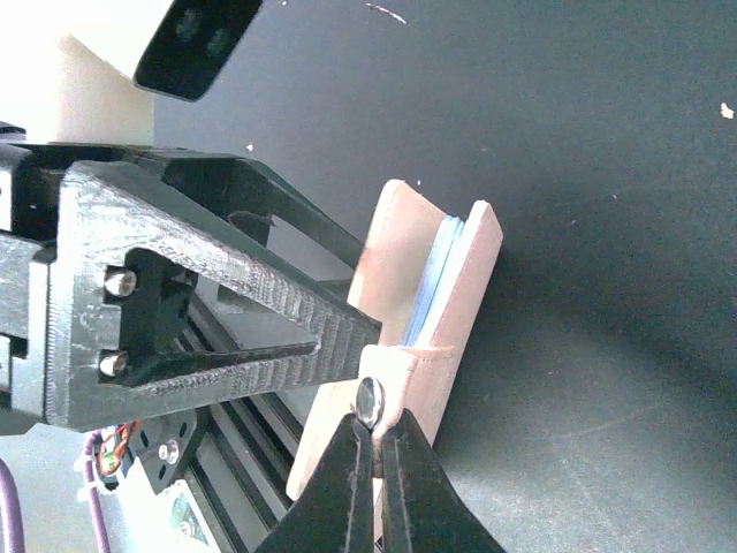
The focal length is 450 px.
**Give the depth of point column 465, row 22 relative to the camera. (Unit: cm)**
About 22.2 cm

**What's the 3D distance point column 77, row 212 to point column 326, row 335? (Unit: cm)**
About 6.2 cm

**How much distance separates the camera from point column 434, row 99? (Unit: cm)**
About 22.6 cm

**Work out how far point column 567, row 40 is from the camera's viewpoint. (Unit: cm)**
About 18.7 cm

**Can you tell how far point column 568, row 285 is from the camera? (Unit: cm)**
About 16.8 cm

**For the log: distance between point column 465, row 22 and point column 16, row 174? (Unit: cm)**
About 20.5 cm

